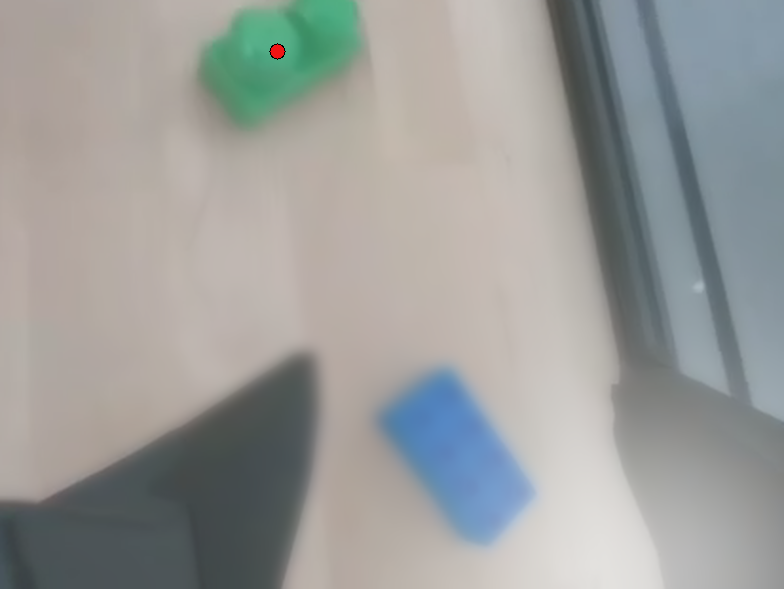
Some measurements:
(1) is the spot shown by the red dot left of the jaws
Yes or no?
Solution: yes
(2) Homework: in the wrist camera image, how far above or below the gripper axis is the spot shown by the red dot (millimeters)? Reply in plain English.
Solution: Roughly 51 millimeters up.
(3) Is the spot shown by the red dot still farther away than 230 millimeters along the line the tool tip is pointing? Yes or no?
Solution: no
